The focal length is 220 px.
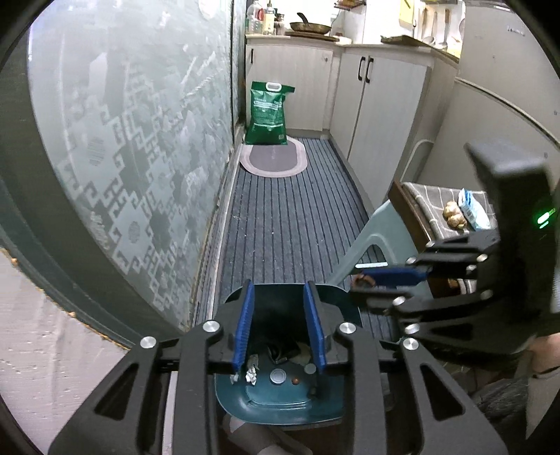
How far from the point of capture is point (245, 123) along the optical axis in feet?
4.456

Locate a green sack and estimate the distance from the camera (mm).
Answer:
(268,114), 1190 mm

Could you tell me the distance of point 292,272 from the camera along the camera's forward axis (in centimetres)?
69.6

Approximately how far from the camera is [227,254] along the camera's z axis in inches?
28.71

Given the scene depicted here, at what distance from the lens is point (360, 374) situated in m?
0.053

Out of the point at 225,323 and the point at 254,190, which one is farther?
the point at 254,190

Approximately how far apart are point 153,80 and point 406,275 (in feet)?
1.257

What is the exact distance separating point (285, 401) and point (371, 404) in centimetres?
52.9

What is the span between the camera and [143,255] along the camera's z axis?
10.01 inches

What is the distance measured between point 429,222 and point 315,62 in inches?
52.07

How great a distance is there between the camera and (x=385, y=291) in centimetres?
13.6

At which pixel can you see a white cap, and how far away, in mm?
(278, 376), 454 mm

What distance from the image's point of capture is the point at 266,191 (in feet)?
3.213

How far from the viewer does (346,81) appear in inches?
38.23

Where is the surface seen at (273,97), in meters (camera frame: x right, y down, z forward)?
(-0.029, -0.839, 1.159)

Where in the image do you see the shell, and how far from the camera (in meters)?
(362, 279), 0.172 meters

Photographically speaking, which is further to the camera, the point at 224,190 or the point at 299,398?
the point at 224,190

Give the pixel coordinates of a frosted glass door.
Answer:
(133, 175)

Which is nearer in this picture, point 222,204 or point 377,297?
point 377,297

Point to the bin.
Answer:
(280, 408)

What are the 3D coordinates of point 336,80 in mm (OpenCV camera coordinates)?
(386, -991, 1111)

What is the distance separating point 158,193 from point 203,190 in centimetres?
25.7
